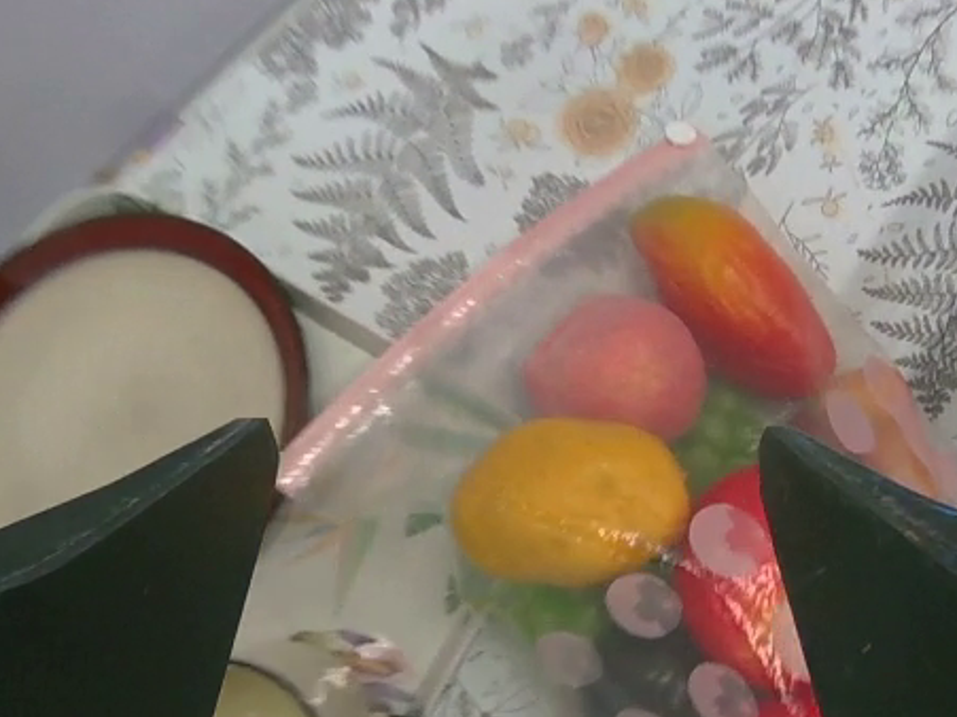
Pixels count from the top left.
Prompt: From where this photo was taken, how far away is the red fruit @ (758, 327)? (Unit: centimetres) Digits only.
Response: 35.6

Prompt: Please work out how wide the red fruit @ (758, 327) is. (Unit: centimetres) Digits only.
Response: 5.2

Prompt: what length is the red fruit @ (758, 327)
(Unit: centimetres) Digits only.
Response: 11.1

